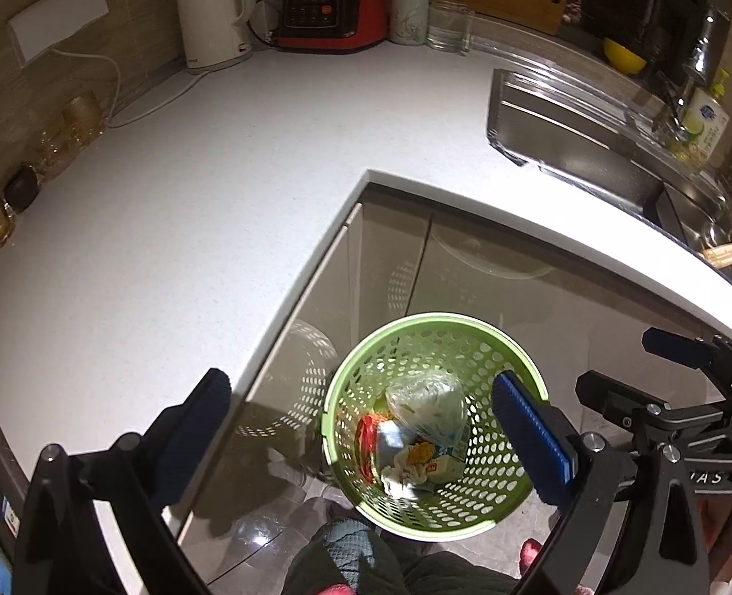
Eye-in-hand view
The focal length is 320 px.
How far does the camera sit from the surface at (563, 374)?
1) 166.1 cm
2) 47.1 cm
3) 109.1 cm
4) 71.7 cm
2
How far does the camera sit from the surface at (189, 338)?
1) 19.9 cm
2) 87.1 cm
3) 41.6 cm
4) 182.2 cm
1
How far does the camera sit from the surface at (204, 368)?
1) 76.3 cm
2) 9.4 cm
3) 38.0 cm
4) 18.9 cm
4
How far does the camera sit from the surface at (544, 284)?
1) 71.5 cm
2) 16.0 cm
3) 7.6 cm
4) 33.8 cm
4
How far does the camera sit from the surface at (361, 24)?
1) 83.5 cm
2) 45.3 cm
2
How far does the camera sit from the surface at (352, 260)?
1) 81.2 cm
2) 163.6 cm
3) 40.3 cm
3
